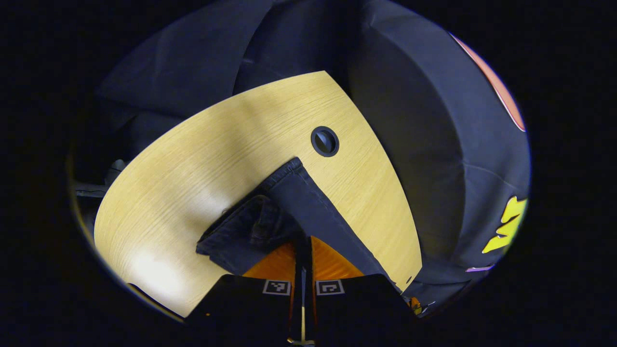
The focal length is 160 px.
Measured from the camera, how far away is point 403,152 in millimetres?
311

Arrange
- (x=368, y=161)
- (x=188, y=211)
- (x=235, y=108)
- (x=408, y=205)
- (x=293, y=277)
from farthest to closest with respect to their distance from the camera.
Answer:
1. (x=408, y=205)
2. (x=368, y=161)
3. (x=235, y=108)
4. (x=188, y=211)
5. (x=293, y=277)

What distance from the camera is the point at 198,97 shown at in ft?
1.235

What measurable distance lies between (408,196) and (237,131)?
18.47 inches

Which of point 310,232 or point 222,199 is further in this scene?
point 310,232

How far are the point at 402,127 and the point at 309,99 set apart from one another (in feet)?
0.670

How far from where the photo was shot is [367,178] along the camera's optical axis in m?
0.298

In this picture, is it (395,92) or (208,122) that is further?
(395,92)

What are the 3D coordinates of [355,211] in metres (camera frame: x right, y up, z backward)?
(0.084, -0.070, -0.266)

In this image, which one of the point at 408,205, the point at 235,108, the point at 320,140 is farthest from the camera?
the point at 408,205

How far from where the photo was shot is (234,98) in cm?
18.0

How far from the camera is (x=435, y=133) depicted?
0.218m

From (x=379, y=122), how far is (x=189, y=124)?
0.359m

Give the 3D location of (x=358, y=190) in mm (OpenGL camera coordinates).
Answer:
(93, -26, -279)

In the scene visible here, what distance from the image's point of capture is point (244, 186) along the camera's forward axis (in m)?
0.180

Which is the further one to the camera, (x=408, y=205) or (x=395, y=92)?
(x=408, y=205)

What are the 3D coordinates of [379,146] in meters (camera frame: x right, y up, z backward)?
(0.167, 0.083, -0.330)

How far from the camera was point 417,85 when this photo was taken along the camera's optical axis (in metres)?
0.172

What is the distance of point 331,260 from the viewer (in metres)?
0.100

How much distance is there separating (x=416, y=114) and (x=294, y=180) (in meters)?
0.270

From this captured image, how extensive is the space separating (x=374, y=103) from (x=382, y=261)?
0.421 meters

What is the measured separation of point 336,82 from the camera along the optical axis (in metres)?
0.289

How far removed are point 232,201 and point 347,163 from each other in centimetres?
20.4
